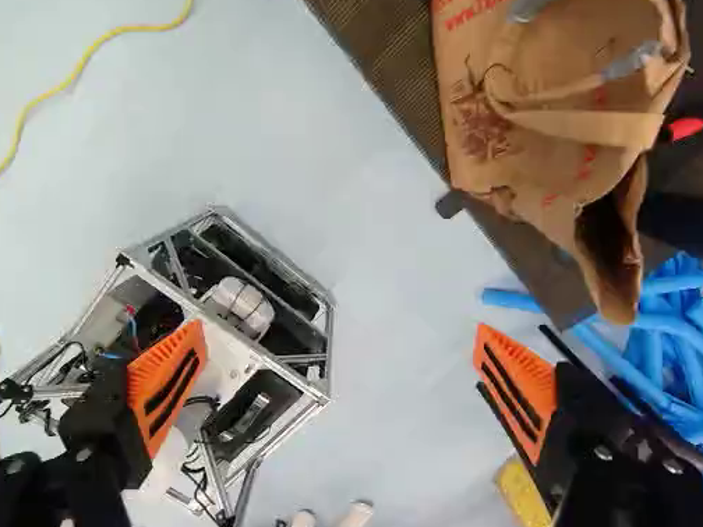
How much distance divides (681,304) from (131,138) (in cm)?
196.9

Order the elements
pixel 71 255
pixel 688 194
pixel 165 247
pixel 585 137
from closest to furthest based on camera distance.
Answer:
pixel 585 137 < pixel 688 194 < pixel 165 247 < pixel 71 255

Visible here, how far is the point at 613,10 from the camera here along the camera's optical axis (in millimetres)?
231

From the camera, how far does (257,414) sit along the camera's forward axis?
2.729 feet

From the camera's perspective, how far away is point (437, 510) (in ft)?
5.56

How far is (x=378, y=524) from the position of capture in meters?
1.74

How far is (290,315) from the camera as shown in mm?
962

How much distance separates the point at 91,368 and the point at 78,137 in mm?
790

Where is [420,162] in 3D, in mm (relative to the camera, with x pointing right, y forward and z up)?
(230, 1121, 339)

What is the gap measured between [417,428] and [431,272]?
2.469ft

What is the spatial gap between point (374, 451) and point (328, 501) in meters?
0.42

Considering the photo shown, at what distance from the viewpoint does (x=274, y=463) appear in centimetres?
160.1

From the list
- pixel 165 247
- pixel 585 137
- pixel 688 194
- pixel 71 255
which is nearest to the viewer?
pixel 585 137

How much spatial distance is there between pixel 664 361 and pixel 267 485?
71.96 inches

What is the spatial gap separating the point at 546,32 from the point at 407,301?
106.5 cm

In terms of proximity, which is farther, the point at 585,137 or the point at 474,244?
the point at 474,244

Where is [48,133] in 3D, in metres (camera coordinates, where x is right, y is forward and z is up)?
(-1.023, 1.067, 0.439)

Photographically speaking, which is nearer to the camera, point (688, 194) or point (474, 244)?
point (688, 194)

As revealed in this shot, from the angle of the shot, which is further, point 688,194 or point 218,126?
point 218,126

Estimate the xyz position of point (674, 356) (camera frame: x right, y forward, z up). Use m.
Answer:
(1.219, 1.275, -0.351)

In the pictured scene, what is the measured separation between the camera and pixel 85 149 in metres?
1.09

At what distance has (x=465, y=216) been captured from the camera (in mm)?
1183

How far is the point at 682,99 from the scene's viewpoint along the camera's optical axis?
483 mm
